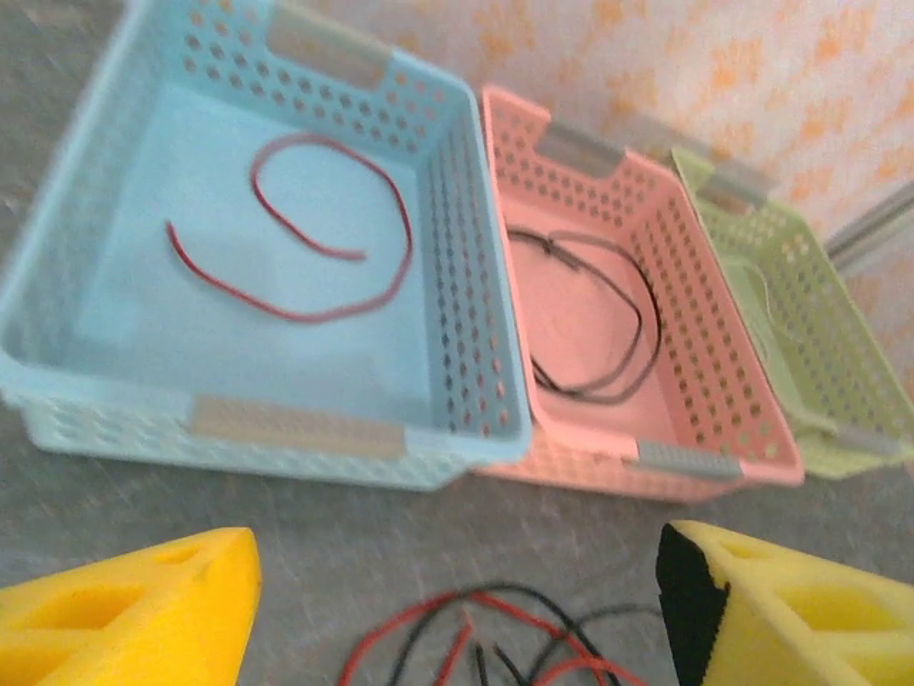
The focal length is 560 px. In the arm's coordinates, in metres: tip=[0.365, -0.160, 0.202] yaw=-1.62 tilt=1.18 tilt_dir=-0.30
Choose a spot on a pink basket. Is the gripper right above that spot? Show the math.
Pink basket: pixel (703, 432)
Where the gripper would land: (228, 682)
Error right in the picture ≈ 0.296 m
Error up in the picture ≈ 0.173 m
Picture right, in the arm's axes = (cos(yaw), sin(yaw)) = (cos(-1.62), sin(-1.62)) = (-0.049, -0.999)
Picture up, in the arm's axes = (-sin(yaw), cos(yaw)) = (0.999, -0.049)
Move = error right × picture right + error up × picture up = 0.296 × (-0.049, -0.999) + 0.173 × (0.999, -0.049) = (0.158, -0.304) m
New position = tip + move = (0.365, -0.160) + (0.158, -0.304) = (0.523, -0.464) m
Distance to move = √(0.158² + (-0.304)²) = 0.343 m
Lined up (within 0.02 m)? 0.343 ≥ 0.02, so no
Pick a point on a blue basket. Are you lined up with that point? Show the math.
Blue basket: pixel (132, 360)
Where the gripper would land: (228, 682)
Error right in the picture ≈ -0.077 m
Error up in the picture ≈ 0.130 m
Picture right, in the arm's axes = (cos(yaw), sin(yaw)) = (cos(-1.62), sin(-1.62)) = (-0.049, -0.999)
Picture up, in the arm's axes = (-sin(yaw), cos(yaw)) = (0.999, -0.049)
Move = error right × picture right + error up × picture up = -0.077 × (-0.049, -0.999) + 0.130 × (0.999, -0.049) = (0.134, 0.071) m
New position = tip + move = (0.365, -0.160) + (0.134, 0.071) = (0.499, -0.089) m
Distance to move = √(0.134² + 0.071²) = 0.152 m
Lined up (within 0.02 m)? 0.152 ≥ 0.02, so no
